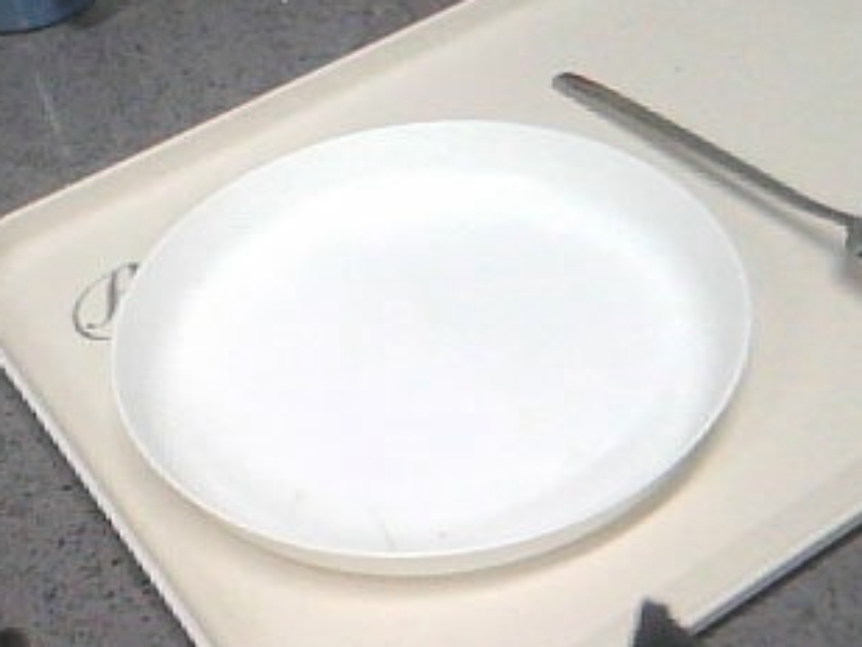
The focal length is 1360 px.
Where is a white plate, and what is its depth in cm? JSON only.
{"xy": [425, 347], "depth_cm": 40.8}
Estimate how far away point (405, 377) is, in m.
0.400
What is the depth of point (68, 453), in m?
0.385
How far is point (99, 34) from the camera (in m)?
0.572
